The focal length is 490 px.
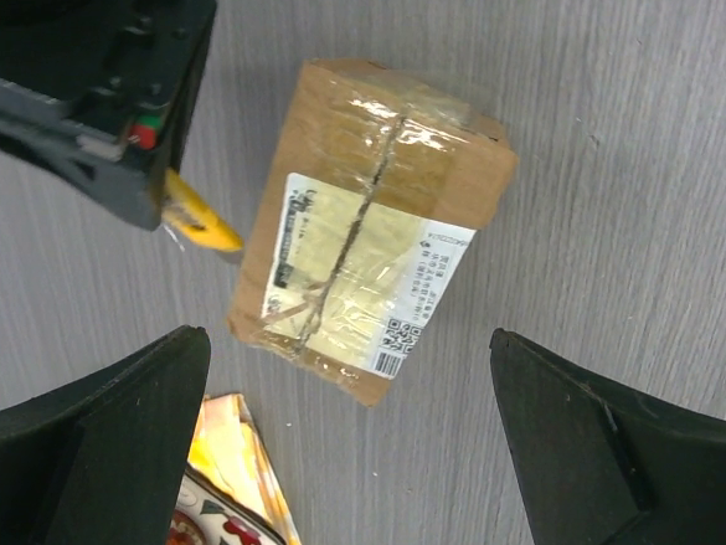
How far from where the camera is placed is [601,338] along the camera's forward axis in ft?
0.842

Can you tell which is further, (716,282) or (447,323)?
(447,323)

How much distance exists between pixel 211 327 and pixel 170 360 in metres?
0.250

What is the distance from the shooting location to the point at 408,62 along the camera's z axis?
0.245 meters

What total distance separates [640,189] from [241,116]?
0.717ft

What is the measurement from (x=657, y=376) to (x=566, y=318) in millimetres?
55

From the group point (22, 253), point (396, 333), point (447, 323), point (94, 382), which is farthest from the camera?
point (22, 253)

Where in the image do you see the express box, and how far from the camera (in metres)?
(371, 219), 0.177 metres

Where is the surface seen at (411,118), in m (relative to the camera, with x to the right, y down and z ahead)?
(0.016, -0.051, 0.163)

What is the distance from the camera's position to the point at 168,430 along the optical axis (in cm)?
11.5

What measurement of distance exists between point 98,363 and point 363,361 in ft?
1.062

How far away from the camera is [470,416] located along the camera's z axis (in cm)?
30.2

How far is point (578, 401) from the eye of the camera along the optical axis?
0.297 feet

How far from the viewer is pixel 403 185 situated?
0.558ft

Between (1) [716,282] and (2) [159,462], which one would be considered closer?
(2) [159,462]

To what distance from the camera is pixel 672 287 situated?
23.6 cm

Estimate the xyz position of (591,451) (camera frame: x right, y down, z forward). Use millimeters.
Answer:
(40, 32, 86)

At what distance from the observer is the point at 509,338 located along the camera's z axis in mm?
131
